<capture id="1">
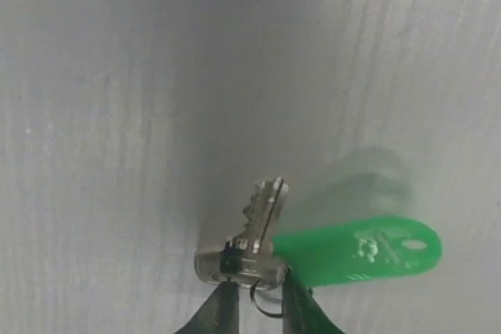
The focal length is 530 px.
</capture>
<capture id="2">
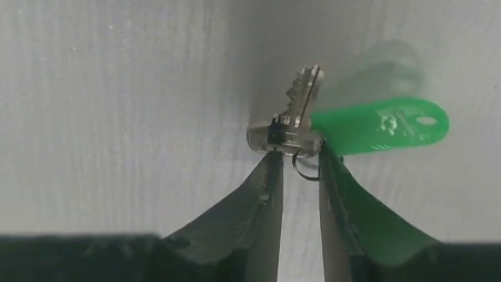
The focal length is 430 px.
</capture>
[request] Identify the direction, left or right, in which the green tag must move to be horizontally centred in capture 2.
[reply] left
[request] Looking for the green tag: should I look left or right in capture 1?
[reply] right
